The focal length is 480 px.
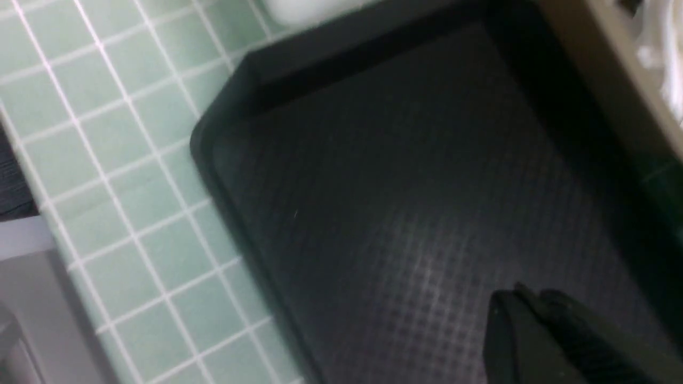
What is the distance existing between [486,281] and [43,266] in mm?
550

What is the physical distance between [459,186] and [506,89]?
0.09m

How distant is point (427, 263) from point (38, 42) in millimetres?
330

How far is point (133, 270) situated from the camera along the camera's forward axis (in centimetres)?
33.8

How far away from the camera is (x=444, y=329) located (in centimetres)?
36.1

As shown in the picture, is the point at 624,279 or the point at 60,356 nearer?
the point at 624,279

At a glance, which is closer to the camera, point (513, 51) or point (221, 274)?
point (221, 274)

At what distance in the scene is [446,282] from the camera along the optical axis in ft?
1.20

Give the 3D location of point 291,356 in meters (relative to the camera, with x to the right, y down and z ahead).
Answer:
(-0.042, 0.110, 0.344)

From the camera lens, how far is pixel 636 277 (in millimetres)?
390

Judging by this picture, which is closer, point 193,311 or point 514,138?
point 193,311

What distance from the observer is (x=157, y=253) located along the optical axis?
1.122ft

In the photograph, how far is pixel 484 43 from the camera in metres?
0.40

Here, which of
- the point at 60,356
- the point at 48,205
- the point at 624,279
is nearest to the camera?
the point at 48,205

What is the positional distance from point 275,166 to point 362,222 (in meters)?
0.08

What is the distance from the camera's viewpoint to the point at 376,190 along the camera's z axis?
37.0 cm

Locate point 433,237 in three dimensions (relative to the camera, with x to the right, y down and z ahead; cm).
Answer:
(6.3, 2.8, 37.1)

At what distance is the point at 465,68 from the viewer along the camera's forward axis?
396mm

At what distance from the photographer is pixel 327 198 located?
0.36 m

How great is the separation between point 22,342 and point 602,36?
60.8 cm

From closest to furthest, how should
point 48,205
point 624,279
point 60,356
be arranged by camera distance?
1. point 48,205
2. point 624,279
3. point 60,356

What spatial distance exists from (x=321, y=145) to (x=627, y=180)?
25.3cm

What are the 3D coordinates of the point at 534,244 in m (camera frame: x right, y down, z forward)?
(0.144, 0.034, 0.383)
